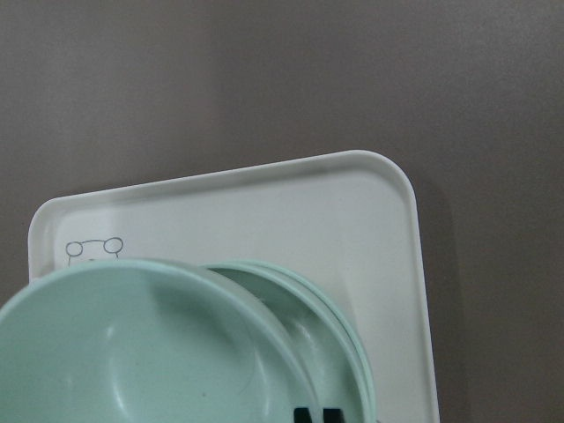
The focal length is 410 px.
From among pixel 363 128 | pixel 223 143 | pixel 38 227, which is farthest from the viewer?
pixel 38 227

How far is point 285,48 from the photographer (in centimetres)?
27.0

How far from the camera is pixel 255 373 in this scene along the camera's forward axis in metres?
0.201

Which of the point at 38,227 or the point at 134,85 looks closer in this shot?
the point at 134,85

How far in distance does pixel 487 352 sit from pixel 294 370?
107 mm

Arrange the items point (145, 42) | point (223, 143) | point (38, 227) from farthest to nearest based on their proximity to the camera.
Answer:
point (38, 227) > point (145, 42) > point (223, 143)

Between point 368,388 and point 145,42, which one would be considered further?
point 145,42

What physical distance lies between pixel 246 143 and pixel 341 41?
0.292 ft

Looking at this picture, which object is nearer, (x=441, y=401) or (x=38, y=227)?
(x=441, y=401)

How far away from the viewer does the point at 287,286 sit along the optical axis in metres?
0.248

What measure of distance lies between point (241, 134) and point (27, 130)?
21.2 cm

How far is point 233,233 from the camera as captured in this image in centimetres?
27.7

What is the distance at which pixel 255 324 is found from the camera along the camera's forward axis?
0.655ft

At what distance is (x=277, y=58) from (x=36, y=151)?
9.08 inches

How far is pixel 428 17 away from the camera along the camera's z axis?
0.779 ft

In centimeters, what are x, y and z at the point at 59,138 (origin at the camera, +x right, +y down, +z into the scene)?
(-18.9, -6.0, 34.4)

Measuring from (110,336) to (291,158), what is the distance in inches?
5.78

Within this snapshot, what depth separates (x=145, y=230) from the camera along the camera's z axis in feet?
1.000

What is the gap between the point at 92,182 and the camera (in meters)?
0.328

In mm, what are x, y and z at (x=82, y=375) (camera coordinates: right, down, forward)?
(-101, 83, 204)

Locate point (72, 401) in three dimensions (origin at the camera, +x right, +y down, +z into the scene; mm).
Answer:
(-104, 95, 201)

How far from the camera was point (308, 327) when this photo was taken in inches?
9.51

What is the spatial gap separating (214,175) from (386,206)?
0.116m
